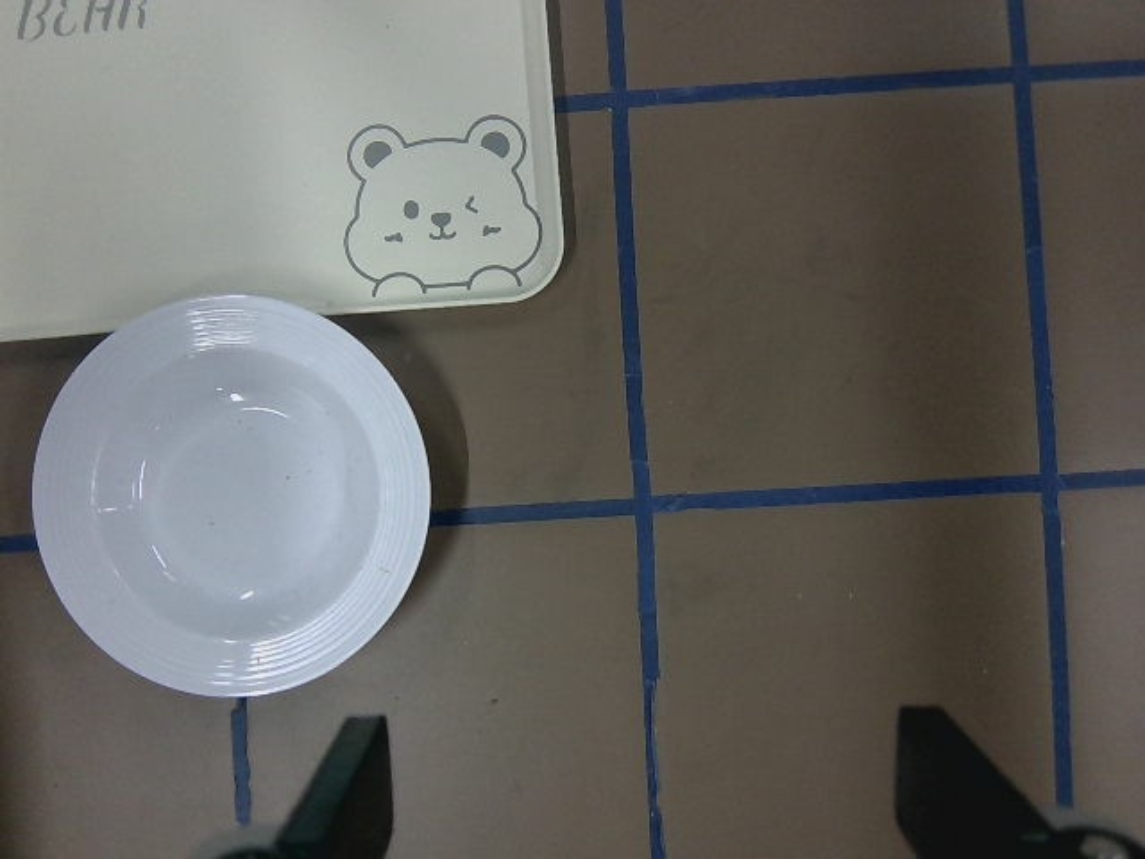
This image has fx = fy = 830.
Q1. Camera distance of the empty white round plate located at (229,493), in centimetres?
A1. 48.5 centimetres

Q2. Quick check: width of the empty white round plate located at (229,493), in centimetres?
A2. 22.1 centimetres

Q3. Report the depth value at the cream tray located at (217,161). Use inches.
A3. 19.3 inches

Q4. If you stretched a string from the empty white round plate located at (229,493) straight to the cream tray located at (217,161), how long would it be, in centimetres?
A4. 19.6 centimetres

